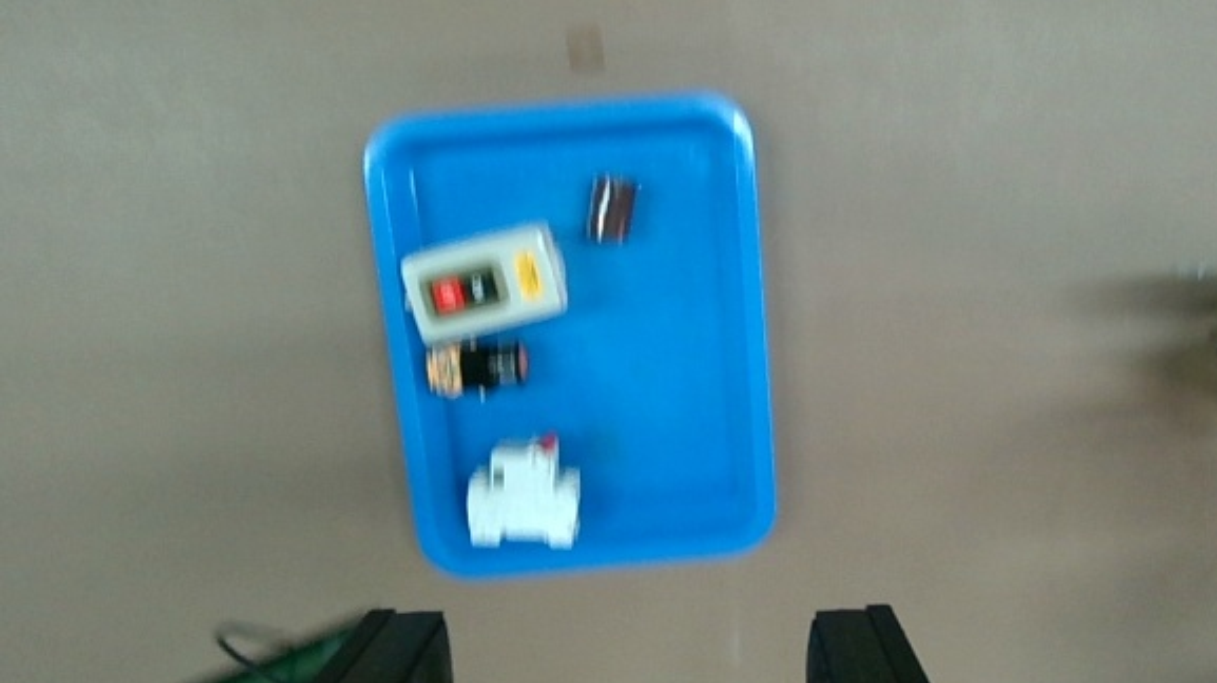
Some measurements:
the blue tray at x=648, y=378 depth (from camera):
24.0 inches
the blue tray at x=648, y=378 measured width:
10.2 inches
